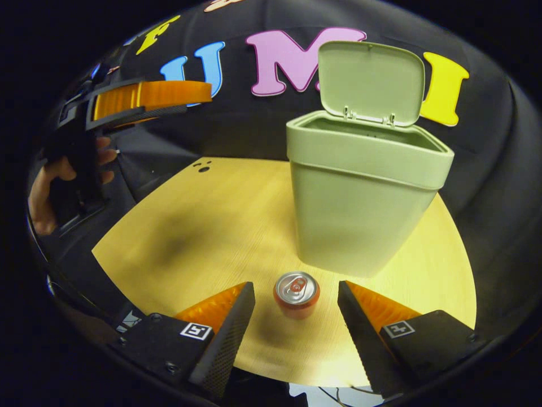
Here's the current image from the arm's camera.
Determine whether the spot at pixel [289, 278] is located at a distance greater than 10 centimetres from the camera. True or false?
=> True.
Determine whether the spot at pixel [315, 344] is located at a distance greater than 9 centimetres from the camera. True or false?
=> True.
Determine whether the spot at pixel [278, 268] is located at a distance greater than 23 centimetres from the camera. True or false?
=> True.
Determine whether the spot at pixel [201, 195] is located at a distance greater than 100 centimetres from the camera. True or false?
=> False.
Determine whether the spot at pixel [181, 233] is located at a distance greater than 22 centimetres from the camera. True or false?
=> True.
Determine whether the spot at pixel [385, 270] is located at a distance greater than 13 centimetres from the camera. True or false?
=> True.
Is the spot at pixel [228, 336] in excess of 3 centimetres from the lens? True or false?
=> True.
